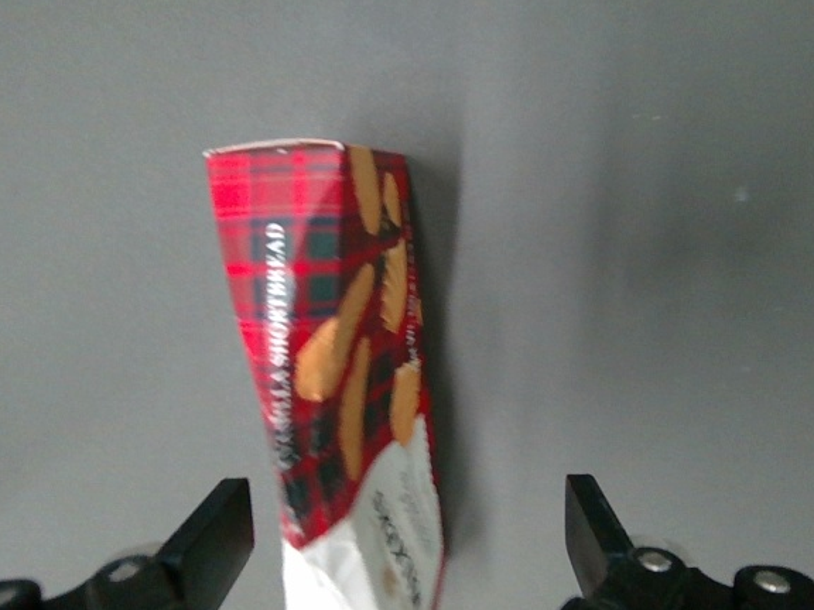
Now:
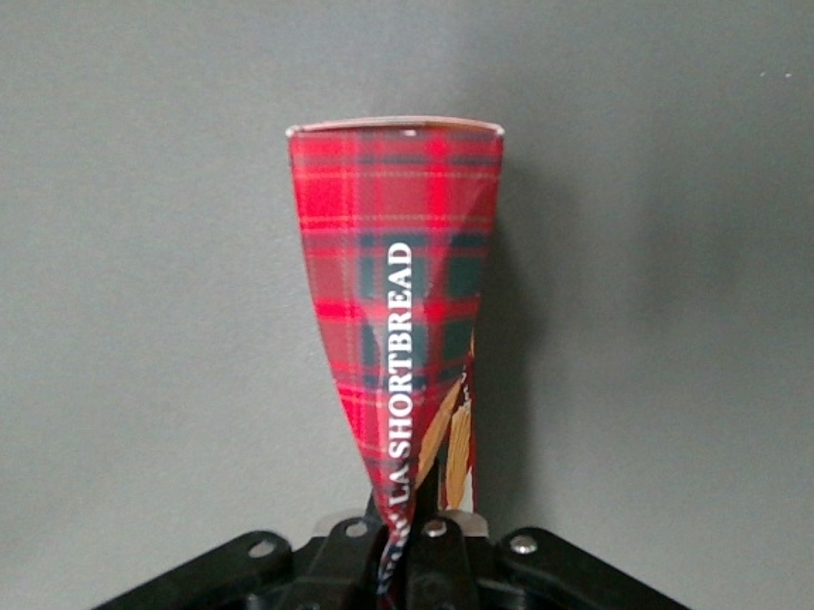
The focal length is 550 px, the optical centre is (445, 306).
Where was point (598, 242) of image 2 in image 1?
[502, 241]
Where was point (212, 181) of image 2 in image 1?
[191, 177]
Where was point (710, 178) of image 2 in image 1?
[591, 195]
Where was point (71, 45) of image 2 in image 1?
[78, 60]
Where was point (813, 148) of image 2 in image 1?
[671, 176]
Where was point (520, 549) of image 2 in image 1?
on the gripper
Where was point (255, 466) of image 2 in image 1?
[219, 414]
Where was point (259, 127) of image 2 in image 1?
[231, 136]
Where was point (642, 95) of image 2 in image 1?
[538, 126]
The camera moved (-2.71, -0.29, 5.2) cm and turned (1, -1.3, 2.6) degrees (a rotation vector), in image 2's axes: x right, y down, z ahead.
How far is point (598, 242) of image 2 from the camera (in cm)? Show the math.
Same point in image 1: (502, 241)
Lens distortion: small
Corrected for the turn = (502, 241) rotated by (-1, 1.3, -2.6) degrees = (512, 248)
Disparity in x = 512 - 598 = -86 px
Pixels from centre = 512 - 445 = 67 px
Depth = (focal length * move right - pixels from centre * move ahead) / disparity = (550 * (-2.71) - 67 * 5.2) / (-86) = (-1490.5 - 348.4) / (-86) = -1838.9 / (-86) = 21.4 cm
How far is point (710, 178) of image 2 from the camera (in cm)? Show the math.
Same point in image 1: (591, 195)
Lens distortion: small
Corrected for the turn = (591, 195) rotated by (-1, 1.3, -2.6) degrees = (599, 197)
Disparity in x = 599 - 710 = -111 px
Pixels from centre = 599 - 445 = 154 px
Depth = (focal length * move right - pixels from centre * move ahead) / disparity = (550 * (-2.71) - 154 * 5.2) / (-111) = (-1490.5 - 800.8) / (-111) = -2291.3 / (-111) = 20.6 cm
